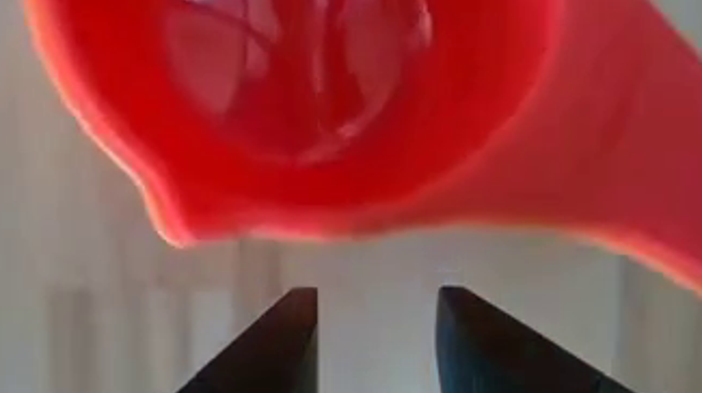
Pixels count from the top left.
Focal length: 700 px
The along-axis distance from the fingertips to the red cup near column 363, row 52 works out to 0.054m.
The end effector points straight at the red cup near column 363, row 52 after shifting 0.001m to the left and 0.034m up.
